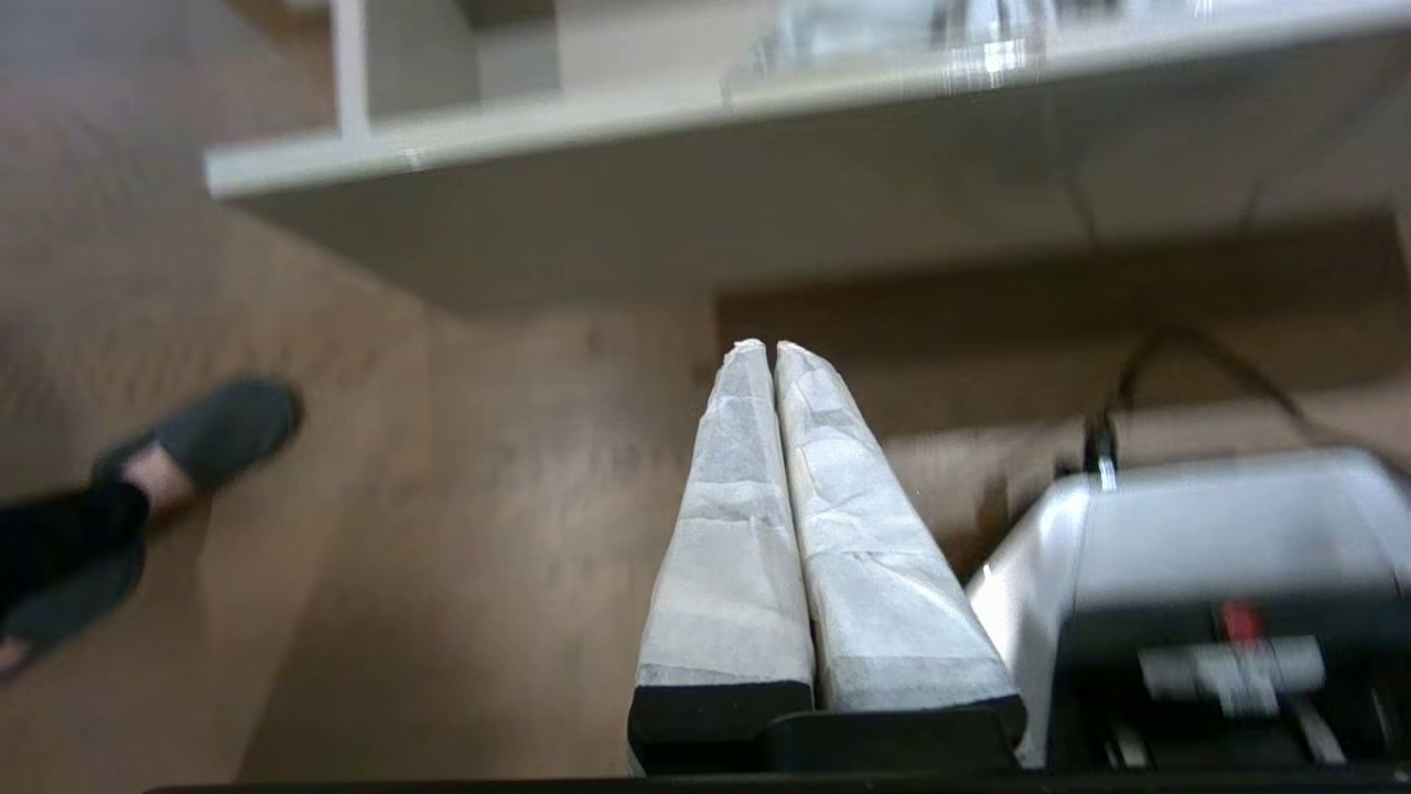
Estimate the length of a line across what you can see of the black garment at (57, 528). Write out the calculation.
Physical span: about 9.8 cm
Opposite edges: (43, 498), (80, 573)
Apparent span = sqrt((80 - 43)^2 + (573 - 498)^2) = 84 px
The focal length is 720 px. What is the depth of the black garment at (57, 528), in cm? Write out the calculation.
Depth = focal length * physical span / apparent span = 720 * 9.8 / 84 = 84.0 cm
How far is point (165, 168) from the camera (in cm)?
102.9
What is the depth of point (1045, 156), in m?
0.35
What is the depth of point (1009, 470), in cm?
83.3
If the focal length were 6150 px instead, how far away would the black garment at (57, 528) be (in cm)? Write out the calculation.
Depth = focal length * physical span / apparent span = 6150 * 9.8 / 84 = 717.5 cm
